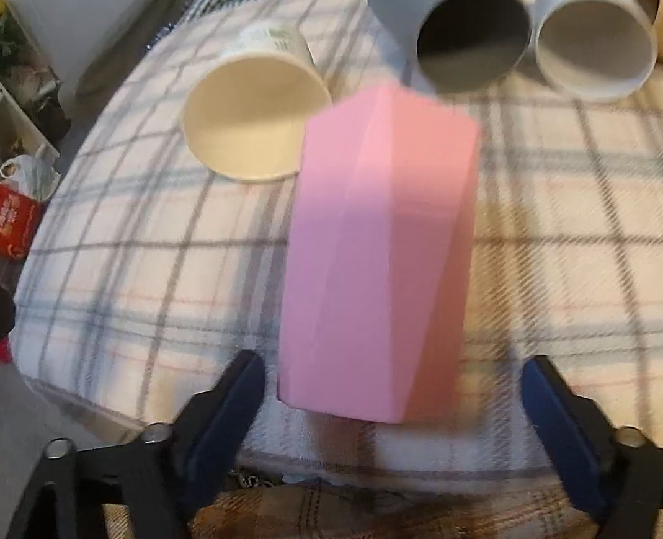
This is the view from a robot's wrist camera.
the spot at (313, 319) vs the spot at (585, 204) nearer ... spot at (313, 319)
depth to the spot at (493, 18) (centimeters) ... 17.5
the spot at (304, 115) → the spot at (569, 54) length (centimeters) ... 16.8
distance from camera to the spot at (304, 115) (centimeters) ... 17.7
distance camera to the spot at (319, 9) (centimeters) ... 28.4
